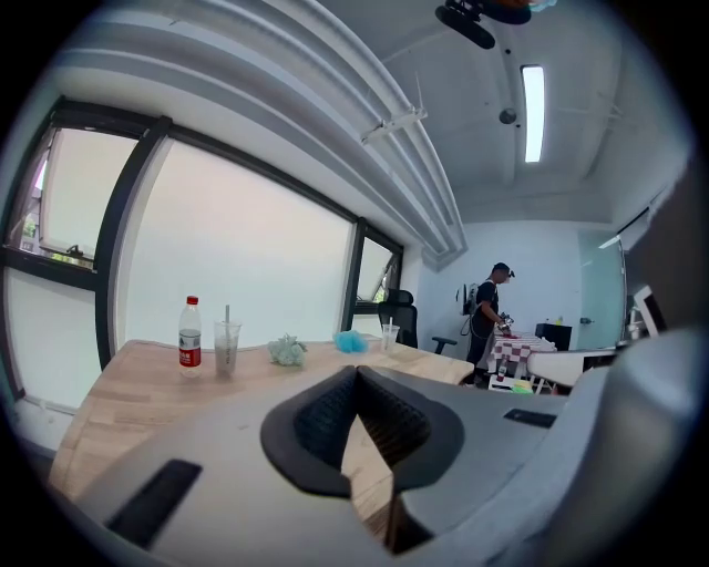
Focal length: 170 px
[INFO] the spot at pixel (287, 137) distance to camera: 675 millimeters
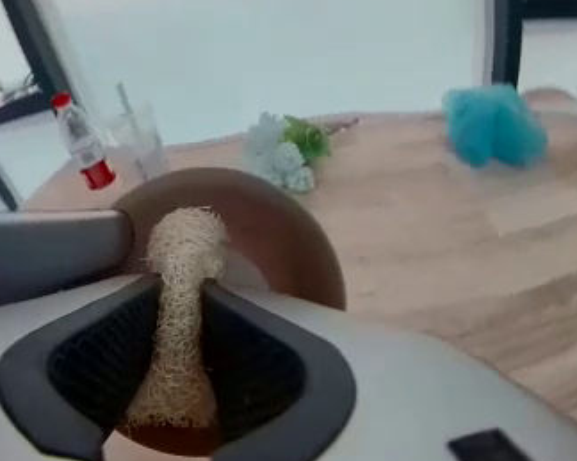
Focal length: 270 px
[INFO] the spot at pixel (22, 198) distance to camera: 1090 millimeters
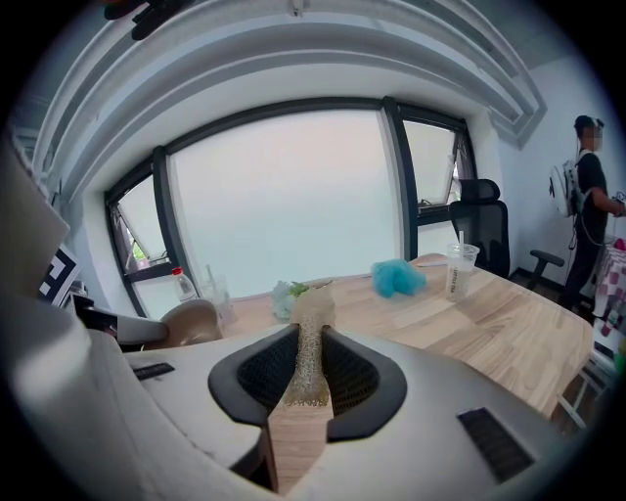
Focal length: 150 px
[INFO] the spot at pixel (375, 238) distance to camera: 986 millimeters
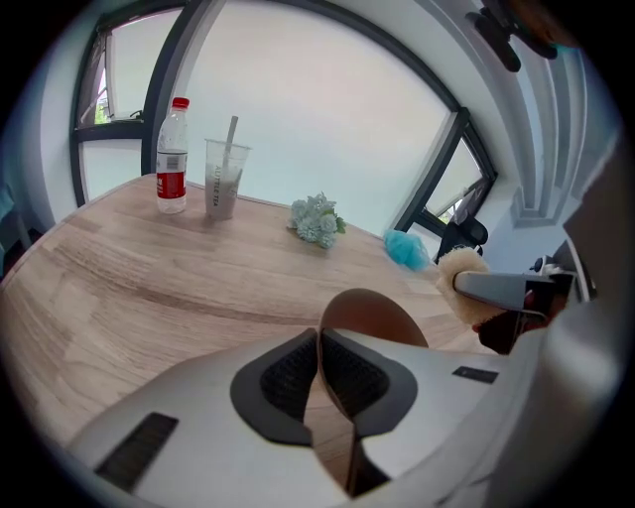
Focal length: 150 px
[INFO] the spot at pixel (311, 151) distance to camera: 691 millimeters
